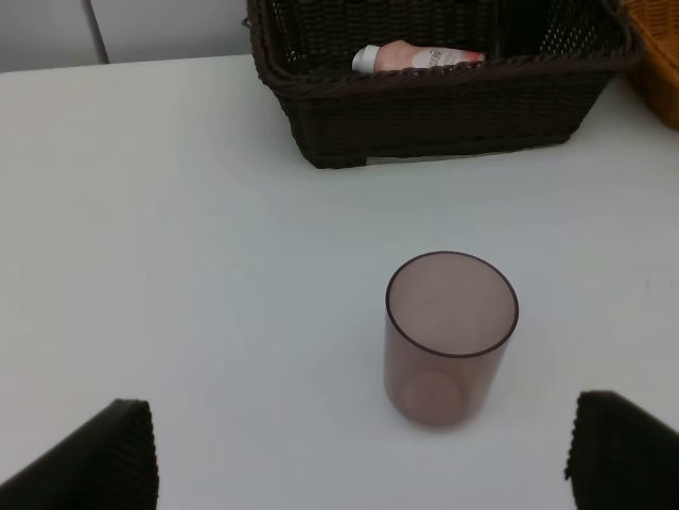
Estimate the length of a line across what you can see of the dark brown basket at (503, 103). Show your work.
Real span ≈ 25.3 cm
Edge pixels: (264, 83), (606, 83)
Apparent span = 606 - 264 = 342 px
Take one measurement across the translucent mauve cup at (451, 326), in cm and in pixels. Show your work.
Real span ≈ 10.1 cm
Edge pixels: (449, 424), (453, 252)
Apparent span = √((453 - 449)² + (424 - 252)²) = 172 px
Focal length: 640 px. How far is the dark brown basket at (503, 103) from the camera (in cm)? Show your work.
Distance from the camera = focal length × real span / apparent span = 640 × 25.3 / 342 = 47.3 cm
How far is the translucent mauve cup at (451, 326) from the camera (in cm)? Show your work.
Distance from the camera = focal length × real span / apparent span = 640 × 10.1 / 172 = 37.6 cm
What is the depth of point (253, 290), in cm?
45.8
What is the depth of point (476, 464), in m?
0.377
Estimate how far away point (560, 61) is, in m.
0.456
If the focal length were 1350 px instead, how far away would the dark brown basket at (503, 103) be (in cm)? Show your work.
Distance from the camera = focal length × real span / apparent span = 1350 × 25.3 / 342 = 99.9 cm
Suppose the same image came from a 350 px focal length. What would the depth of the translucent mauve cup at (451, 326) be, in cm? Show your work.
Distance from the camera = focal length × real span / apparent span = 350 × 10.1 / 172 = 20.6 cm
